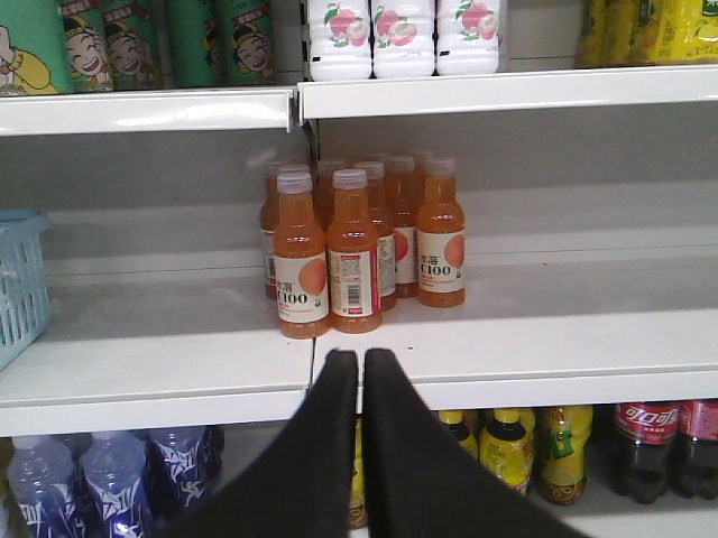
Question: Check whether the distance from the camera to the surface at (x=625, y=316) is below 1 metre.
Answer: yep

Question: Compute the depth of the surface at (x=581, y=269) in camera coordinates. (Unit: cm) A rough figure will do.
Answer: about 86 centimetres

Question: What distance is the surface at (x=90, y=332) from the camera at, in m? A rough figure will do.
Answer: about 0.71 metres

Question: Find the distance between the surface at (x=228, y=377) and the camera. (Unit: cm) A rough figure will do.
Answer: about 60 centimetres

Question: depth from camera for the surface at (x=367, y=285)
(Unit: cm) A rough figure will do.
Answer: about 67 centimetres

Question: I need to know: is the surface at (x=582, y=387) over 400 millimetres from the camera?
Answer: yep

